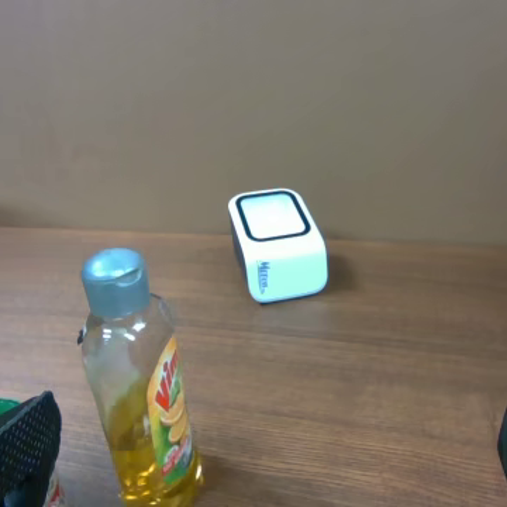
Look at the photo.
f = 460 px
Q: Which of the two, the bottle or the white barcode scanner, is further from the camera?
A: white barcode scanner
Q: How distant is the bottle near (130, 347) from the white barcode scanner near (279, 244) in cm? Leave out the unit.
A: 27.3
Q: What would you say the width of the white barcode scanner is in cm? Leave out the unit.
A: 9.4
